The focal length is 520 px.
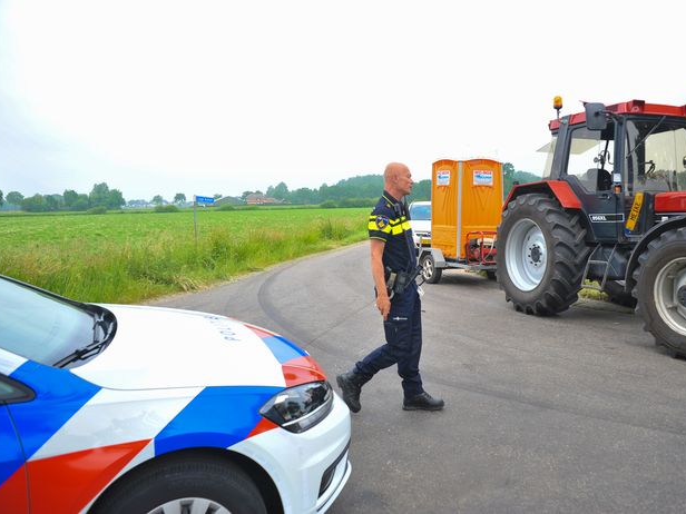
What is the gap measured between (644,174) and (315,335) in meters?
4.50

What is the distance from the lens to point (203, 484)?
196cm

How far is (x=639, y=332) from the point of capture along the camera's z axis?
6.06 m

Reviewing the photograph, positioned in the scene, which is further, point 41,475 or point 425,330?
point 425,330

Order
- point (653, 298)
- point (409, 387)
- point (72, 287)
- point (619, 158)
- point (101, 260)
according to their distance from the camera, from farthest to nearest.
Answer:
point (101, 260), point (72, 287), point (619, 158), point (653, 298), point (409, 387)

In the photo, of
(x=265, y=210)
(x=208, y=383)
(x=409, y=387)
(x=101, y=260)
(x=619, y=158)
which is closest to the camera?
(x=208, y=383)

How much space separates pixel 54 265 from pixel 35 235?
24.8 meters

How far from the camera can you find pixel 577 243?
21.9ft

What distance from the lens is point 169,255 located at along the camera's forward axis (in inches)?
462

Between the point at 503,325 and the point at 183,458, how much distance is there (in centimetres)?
541

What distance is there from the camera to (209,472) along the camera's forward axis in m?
1.99

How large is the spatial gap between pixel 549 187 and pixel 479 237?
293cm

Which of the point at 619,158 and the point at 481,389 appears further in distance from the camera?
the point at 619,158

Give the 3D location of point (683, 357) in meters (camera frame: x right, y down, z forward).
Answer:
(3.33, 0.99, 4.99)

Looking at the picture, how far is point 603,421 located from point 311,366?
7.68ft

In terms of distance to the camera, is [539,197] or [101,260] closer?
[539,197]

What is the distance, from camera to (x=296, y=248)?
59.1ft

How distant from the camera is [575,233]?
22.1ft

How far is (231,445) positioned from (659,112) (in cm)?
660

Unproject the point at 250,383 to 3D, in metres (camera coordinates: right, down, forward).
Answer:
(-0.40, 0.54, 2.23)

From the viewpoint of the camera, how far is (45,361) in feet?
6.91

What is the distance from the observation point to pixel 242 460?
83.1 inches

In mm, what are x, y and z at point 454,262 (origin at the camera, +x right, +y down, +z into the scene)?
(2269, 102, 10472)
